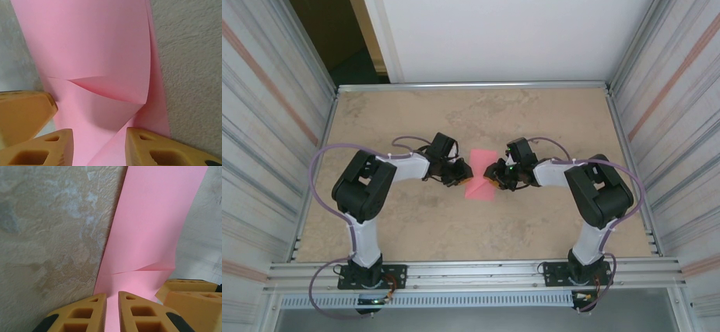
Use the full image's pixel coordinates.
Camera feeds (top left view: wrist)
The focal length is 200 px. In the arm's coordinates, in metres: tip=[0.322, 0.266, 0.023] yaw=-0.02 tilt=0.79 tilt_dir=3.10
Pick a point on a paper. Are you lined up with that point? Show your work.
Paper: pixel (84, 19)
Where the gripper would land, going straight down: (116, 124)
Offset right in the image: about -0.019 m
Offset up in the image: about 0.051 m
Image right, in the arm's axes = (cos(yaw), sin(yaw)) = (cos(-0.02), sin(-0.02)) = (1.000, -0.020)
Image up, in the arm's axes = (-sin(yaw), cos(yaw)) = (0.020, 1.000)
Move = offset right * image right + offset up * image up = -0.019 * (1.000, -0.020) + 0.051 * (0.020, 1.000) = (-0.018, 0.051) m
Target = tip + move = (0.322, 0.266) + (-0.018, 0.051) = (0.304, 0.317) m
Length of the move = sqrt((-0.018)^2 + 0.051^2) = 0.054 m
Lined up (within 0.02 m)? 0.054 >= 0.02, so no
